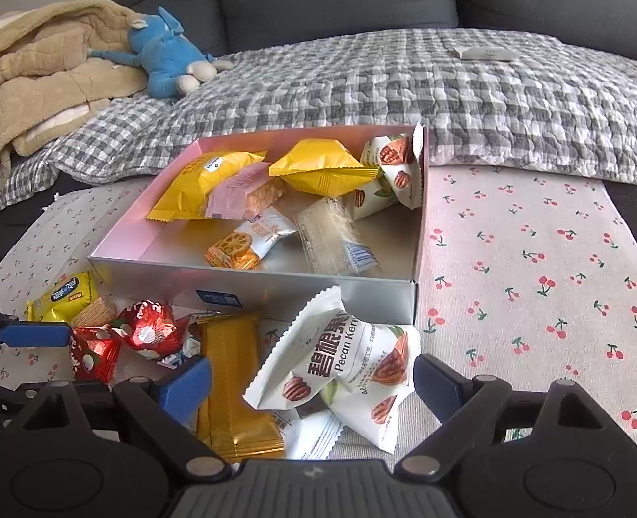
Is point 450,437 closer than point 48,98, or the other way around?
point 450,437

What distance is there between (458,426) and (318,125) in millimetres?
356

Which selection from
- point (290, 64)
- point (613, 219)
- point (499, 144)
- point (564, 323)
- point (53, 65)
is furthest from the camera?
point (53, 65)

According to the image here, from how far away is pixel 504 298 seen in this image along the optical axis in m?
0.21

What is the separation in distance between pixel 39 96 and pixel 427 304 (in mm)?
867

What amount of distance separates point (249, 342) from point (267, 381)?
0.137 feet

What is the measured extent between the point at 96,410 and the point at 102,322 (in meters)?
0.20

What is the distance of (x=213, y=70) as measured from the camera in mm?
631

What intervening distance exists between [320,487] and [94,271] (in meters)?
0.36

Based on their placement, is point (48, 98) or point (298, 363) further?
point (48, 98)

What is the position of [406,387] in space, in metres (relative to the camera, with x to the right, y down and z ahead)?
(0.043, 0.062, 0.168)

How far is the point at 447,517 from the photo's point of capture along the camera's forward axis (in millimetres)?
41

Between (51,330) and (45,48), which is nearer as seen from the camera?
(51,330)

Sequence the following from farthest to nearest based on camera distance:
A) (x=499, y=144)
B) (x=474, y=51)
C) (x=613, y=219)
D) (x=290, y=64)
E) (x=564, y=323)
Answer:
(x=290, y=64) → (x=474, y=51) → (x=499, y=144) → (x=613, y=219) → (x=564, y=323)

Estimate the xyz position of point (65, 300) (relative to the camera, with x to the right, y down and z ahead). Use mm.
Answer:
(-227, 35, 270)

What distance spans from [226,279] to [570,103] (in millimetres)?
377

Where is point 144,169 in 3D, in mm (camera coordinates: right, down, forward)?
(-229, -120, 433)

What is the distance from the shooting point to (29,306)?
274 millimetres

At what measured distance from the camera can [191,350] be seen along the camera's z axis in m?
0.20

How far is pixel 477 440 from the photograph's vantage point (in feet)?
0.20

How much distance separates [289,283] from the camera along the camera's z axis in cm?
20.3

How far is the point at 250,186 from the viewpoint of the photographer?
0.941ft

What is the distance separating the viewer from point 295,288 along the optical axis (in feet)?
0.68
